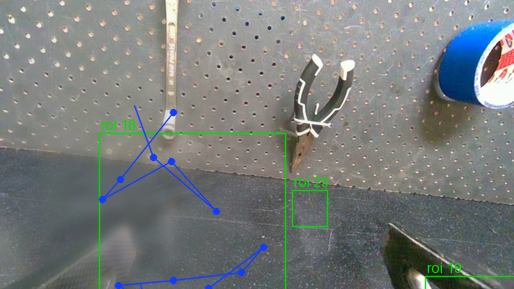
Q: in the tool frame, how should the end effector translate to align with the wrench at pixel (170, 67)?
left: 11.0 cm and up: 2.0 cm
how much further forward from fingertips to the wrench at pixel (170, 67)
23.4 cm
